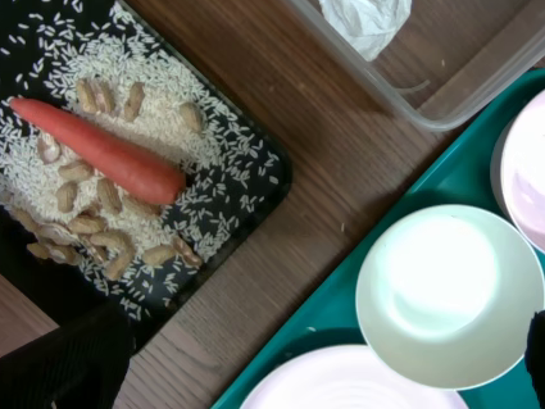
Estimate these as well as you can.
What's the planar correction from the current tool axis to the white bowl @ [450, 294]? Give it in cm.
8.6cm to the right / 13.2cm down.

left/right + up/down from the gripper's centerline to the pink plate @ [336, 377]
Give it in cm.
0.5cm to the right / 19.4cm down.

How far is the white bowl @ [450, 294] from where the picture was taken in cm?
29.7cm.

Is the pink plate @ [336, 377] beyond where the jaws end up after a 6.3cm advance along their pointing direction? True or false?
True.

